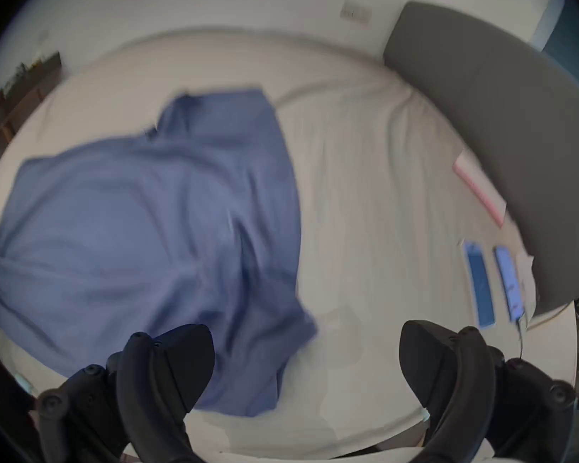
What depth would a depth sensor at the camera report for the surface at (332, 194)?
Around 0.237 m.

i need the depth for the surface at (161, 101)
Around 0.271 m.

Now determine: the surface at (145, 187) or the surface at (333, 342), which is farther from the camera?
The surface at (145, 187).

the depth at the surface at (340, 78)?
Around 0.441 m.

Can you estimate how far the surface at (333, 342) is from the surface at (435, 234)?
Around 0.218 m.

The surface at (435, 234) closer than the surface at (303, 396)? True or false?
False.

